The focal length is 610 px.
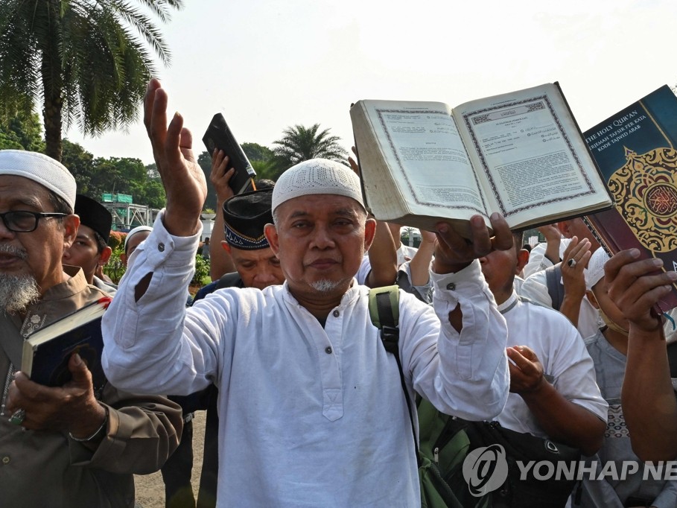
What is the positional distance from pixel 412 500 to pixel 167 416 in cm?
121

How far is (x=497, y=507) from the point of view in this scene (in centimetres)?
282

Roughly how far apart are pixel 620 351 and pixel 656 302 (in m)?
1.48

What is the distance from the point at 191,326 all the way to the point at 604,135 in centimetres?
159

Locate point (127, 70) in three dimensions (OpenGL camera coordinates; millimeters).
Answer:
(-4797, 4181, -13943)

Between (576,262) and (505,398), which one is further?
(576,262)

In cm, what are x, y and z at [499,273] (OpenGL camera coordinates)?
(88, -11, -332)

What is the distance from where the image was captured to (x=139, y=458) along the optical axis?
8.26 feet

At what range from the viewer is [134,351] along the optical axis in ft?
6.30

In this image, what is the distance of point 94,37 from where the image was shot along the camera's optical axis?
1349 cm

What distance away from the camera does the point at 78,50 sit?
12.7m

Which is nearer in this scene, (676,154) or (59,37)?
(676,154)

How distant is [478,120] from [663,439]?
4.56 ft

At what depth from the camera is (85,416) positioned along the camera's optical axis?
2350 millimetres

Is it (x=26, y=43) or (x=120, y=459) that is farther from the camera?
(x=26, y=43)

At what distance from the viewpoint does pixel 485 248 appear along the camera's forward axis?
182 cm

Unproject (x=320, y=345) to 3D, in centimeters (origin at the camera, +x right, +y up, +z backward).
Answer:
(-7, -34, -228)

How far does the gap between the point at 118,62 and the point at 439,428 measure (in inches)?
502

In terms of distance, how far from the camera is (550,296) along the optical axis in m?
4.45

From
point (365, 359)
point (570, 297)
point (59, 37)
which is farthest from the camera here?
point (59, 37)

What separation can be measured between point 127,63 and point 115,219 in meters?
53.4

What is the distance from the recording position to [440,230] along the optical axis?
6.09ft

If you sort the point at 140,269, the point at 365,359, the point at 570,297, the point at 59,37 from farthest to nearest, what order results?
the point at 59,37 > the point at 570,297 > the point at 365,359 > the point at 140,269
